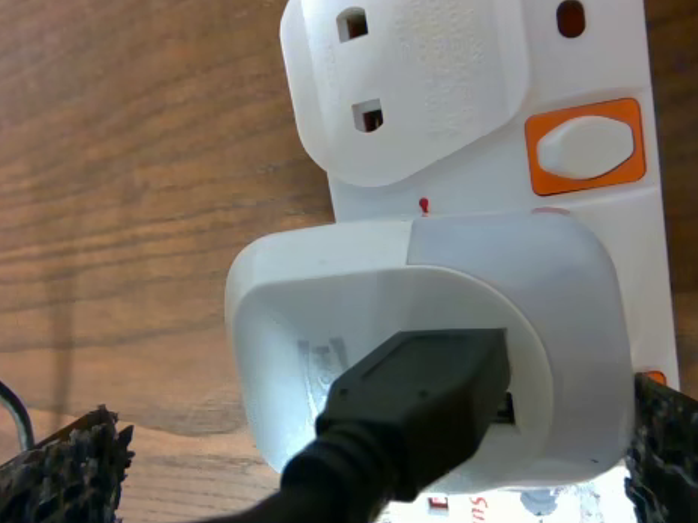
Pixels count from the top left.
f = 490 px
depth at pixel x=661, y=291 (centimeters) = 9.5
pixel x=532, y=368 vs pixel x=189, y=91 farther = pixel x=189, y=91
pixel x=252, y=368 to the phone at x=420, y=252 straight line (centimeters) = No phone in this image
